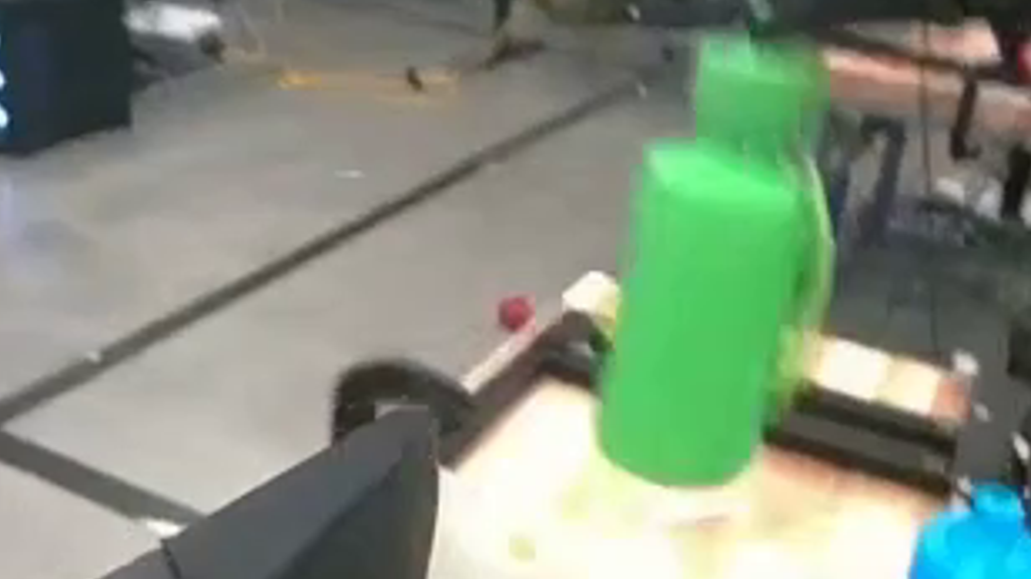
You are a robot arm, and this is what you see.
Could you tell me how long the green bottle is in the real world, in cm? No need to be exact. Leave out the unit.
18
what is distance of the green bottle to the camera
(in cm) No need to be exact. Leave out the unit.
42
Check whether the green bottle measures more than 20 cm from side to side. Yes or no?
No.
